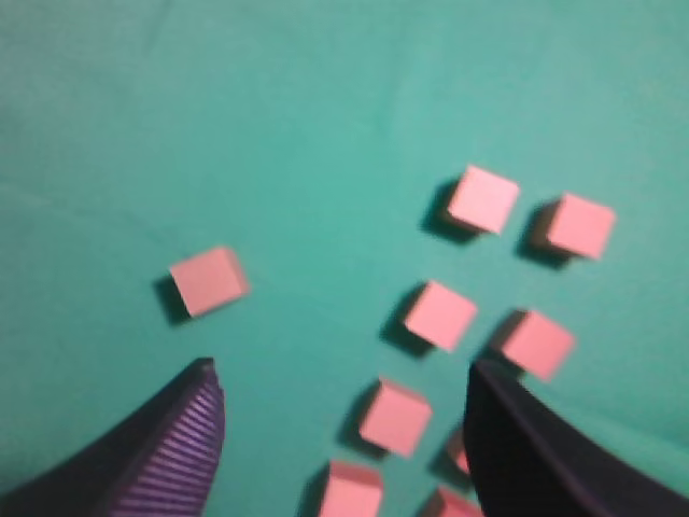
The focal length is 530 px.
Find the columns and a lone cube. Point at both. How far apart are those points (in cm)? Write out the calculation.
Columns: pixel (439, 315), depth ~ 29.2 cm
Lone cube: pixel (208, 280), depth ~ 28.9 cm
Gap in the image plane ~ 12.9 cm
Depth gap = 29.2 - 28.9 = 0.3 cm
Total distance = sqrt(gap in the image plane**2 + depth gap**2) = sqrt(12.9**2 + 0.3**2) = 12.9 cm
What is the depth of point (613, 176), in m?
0.339
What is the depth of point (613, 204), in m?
0.333
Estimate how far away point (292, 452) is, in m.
0.316
